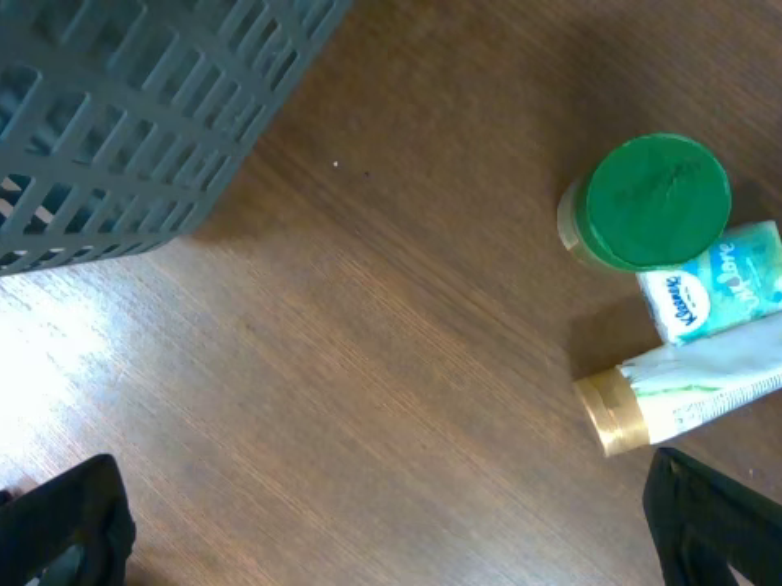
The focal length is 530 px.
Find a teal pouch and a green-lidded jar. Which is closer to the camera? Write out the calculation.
Teal pouch: at (733, 285), depth ≈ 29.7 cm
Green-lidded jar: at (642, 212), depth ≈ 25.2 cm
Compare the depths: 25.2 < 29.7
Closer: green-lidded jar
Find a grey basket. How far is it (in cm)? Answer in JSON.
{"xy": [70, 113], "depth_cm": 18.7}
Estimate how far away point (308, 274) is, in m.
0.37
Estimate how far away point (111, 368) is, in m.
0.39
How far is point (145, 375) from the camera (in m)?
0.39
